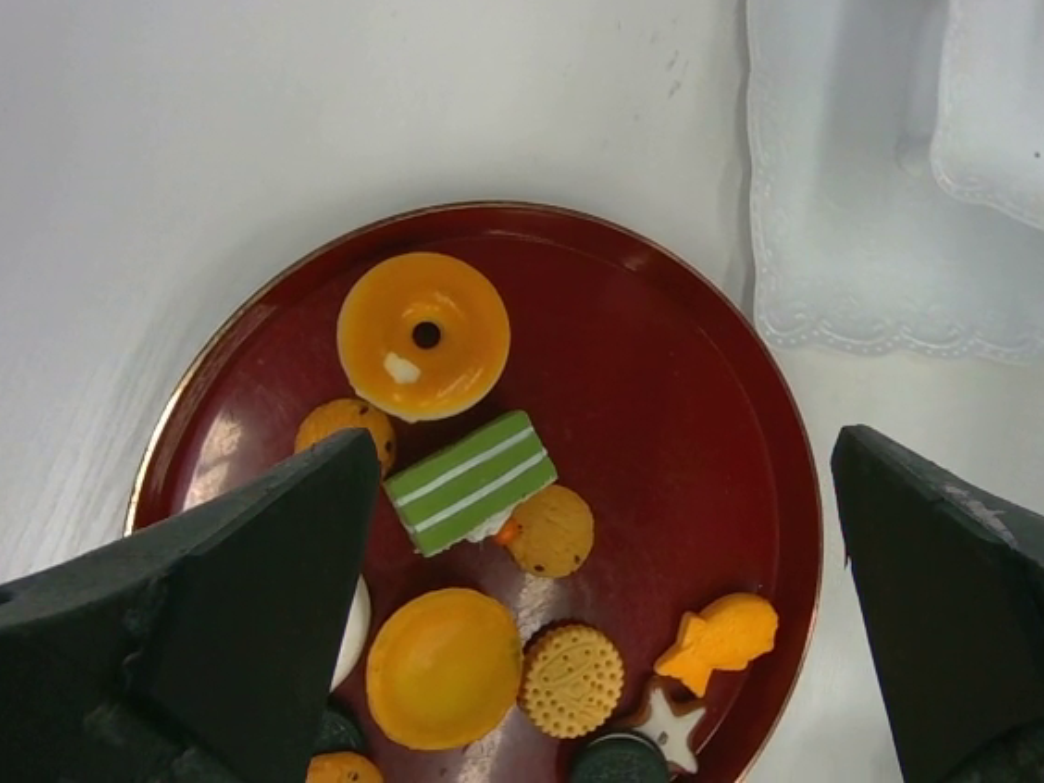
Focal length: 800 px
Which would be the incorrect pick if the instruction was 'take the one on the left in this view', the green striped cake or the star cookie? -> The star cookie.
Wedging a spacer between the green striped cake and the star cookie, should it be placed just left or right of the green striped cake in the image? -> Right.
